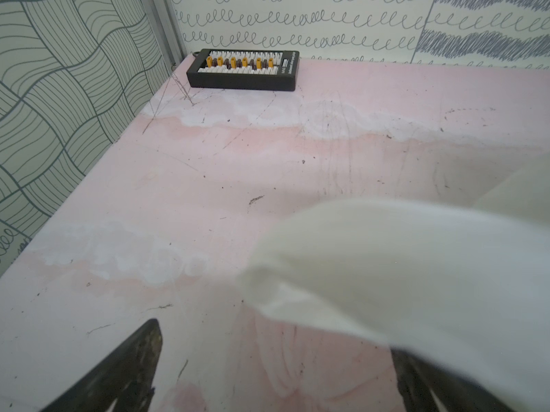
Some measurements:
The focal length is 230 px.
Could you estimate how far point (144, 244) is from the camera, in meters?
0.184 meters
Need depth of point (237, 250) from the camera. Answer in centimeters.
17.7 centimeters
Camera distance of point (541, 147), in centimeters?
22.0 centimeters
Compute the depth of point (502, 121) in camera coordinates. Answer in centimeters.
24.5 centimeters
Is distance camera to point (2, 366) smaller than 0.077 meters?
no
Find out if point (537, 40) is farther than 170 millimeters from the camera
yes
